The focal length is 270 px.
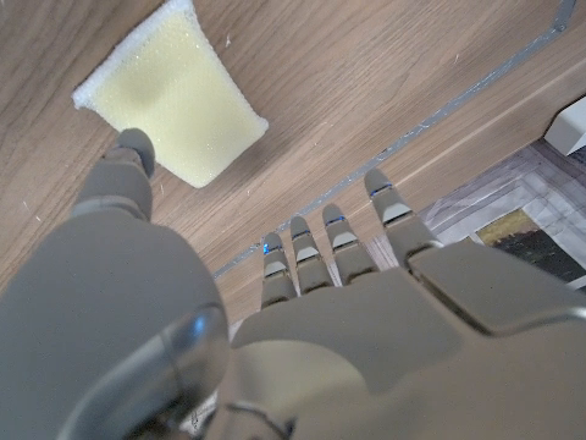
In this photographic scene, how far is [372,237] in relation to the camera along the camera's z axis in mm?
571

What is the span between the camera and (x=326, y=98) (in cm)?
23.1

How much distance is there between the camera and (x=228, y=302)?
0.529m

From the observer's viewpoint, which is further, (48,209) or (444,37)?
(444,37)

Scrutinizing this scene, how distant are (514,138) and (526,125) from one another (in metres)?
0.023

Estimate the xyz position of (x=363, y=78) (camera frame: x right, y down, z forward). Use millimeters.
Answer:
(56, -106, 233)

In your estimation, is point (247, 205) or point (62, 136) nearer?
point (62, 136)

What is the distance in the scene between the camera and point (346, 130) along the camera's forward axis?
0.901 ft

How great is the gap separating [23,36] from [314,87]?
0.175 meters

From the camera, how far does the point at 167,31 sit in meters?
0.132

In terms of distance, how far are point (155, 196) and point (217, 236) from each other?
10.6cm

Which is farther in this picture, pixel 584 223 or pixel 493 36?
pixel 584 223

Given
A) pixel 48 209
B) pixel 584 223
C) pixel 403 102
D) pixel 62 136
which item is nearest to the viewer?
pixel 62 136

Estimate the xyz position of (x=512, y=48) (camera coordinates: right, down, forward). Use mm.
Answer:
(205, -149, 285)

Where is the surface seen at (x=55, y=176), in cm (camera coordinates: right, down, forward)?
(-16.9, -2.8, 17.6)

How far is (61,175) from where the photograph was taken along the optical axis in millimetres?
178

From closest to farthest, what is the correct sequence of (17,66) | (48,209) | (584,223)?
(17,66)
(48,209)
(584,223)

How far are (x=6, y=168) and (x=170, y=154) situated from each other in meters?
0.103

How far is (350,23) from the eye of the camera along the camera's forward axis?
7.48 inches

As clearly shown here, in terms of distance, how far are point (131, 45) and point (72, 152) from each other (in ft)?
0.280

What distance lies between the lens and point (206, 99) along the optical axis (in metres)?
0.166

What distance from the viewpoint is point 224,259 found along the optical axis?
1.244 feet

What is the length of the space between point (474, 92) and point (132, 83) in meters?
0.334
